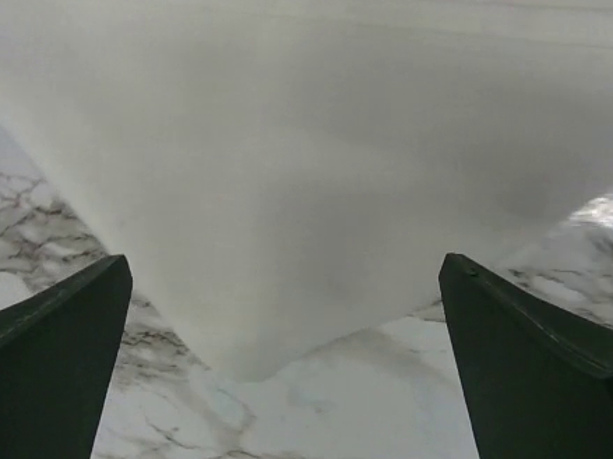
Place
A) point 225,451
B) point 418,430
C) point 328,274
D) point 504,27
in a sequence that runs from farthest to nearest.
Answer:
1. point 225,451
2. point 418,430
3. point 328,274
4. point 504,27

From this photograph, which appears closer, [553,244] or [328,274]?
[553,244]

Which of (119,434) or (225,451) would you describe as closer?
(225,451)

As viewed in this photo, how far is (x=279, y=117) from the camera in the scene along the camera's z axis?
8.01 inches

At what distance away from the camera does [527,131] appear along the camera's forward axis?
17.7 centimetres

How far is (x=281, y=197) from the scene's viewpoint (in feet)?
0.718

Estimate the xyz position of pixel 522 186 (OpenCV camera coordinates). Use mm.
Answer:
(74, -15, 186)

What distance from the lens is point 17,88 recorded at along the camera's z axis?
236 mm

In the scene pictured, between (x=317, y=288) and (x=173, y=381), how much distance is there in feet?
0.352

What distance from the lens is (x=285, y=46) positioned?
0.190 m

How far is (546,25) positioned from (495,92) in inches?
0.98

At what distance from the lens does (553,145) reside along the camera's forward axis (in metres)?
0.177

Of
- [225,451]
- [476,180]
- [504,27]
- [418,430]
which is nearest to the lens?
[504,27]

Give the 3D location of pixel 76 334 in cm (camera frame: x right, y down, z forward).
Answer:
(-4.8, 2.2, 11.5)

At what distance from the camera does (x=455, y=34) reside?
0.171 m

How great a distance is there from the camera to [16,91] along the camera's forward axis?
0.237 metres

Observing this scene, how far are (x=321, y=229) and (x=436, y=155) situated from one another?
5.5cm

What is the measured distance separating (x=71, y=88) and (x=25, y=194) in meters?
0.068

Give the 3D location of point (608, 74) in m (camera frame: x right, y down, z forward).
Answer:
(0.092, -0.047, 0.163)

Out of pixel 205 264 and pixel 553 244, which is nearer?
pixel 553 244

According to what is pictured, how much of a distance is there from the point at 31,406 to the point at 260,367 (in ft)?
0.553

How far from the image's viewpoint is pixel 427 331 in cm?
22.5
